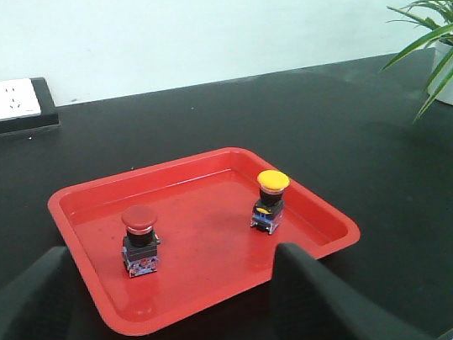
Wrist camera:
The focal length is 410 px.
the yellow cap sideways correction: 5in right
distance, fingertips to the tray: 15in
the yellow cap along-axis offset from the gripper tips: 15in
